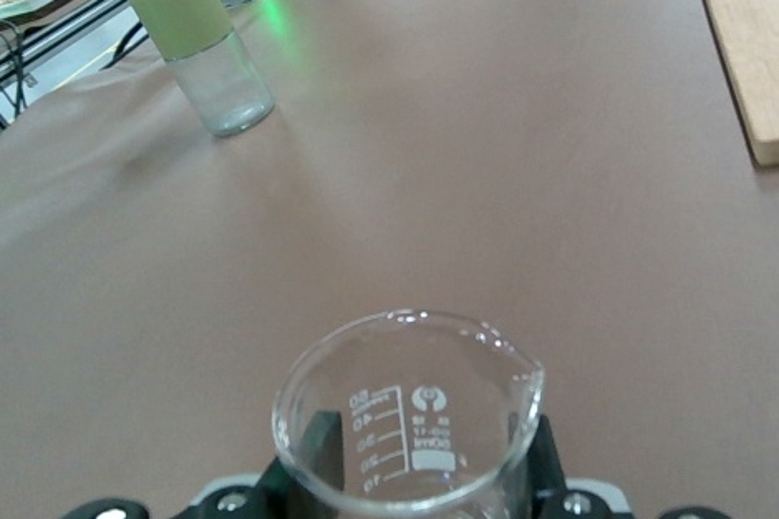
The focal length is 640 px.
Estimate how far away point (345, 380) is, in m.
0.190
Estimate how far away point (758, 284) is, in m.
0.285
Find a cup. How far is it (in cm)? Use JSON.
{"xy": [406, 415], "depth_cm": 19.4}
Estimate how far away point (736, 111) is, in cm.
39.0
